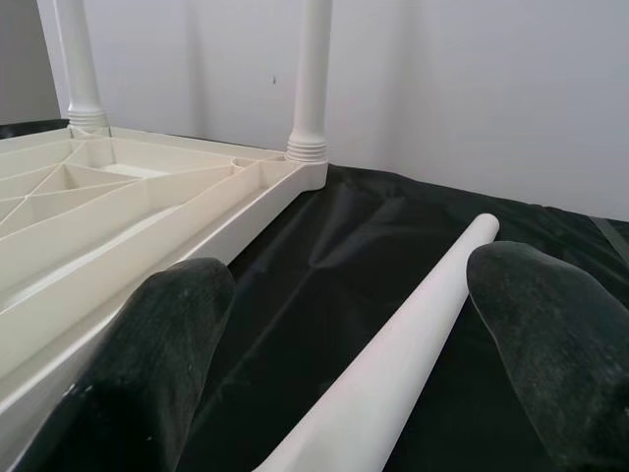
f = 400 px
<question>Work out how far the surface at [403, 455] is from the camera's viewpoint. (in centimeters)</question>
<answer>About 16.1 cm</answer>
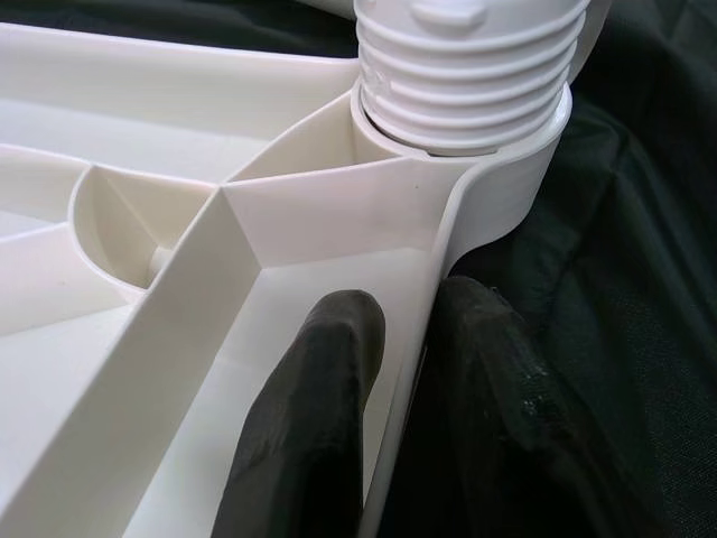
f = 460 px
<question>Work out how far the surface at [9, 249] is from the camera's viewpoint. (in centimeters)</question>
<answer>About 12.6 cm</answer>
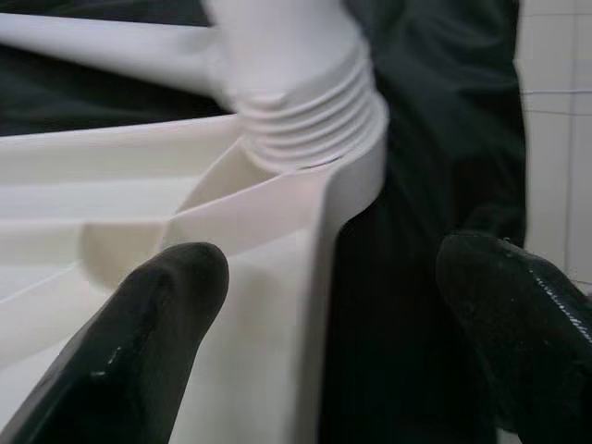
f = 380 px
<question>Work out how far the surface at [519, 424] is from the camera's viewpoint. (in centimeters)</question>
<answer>About 6.9 cm</answer>
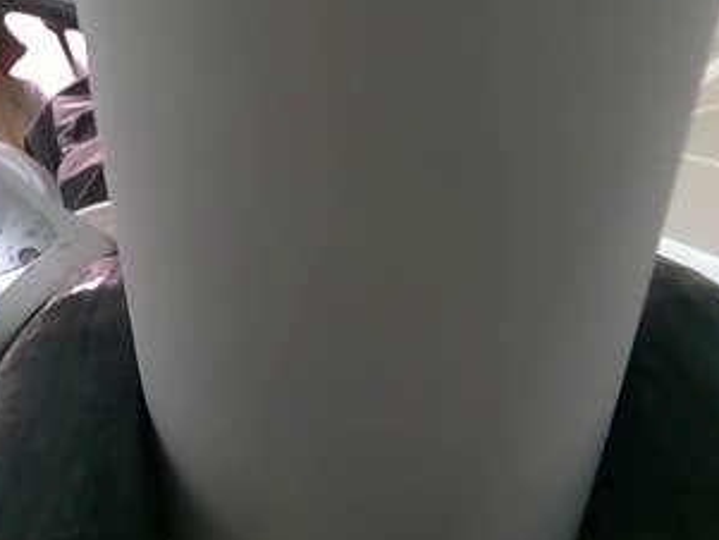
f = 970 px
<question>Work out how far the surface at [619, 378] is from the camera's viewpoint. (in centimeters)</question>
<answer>About 6.8 cm</answer>
